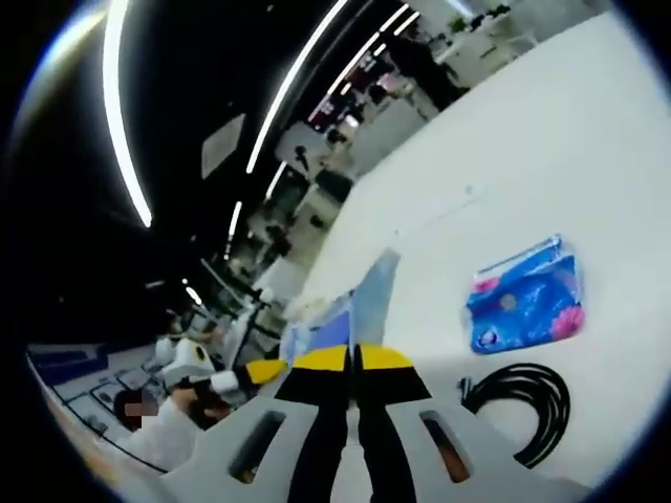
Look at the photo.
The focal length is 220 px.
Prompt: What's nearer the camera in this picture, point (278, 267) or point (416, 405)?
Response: point (416, 405)

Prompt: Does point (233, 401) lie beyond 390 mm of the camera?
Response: no

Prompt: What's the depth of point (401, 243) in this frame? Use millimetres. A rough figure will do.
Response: 464

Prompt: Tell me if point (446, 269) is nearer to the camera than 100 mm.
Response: no

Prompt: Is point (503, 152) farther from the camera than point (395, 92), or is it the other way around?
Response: point (395, 92)

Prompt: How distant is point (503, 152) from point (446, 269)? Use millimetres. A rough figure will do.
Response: 257

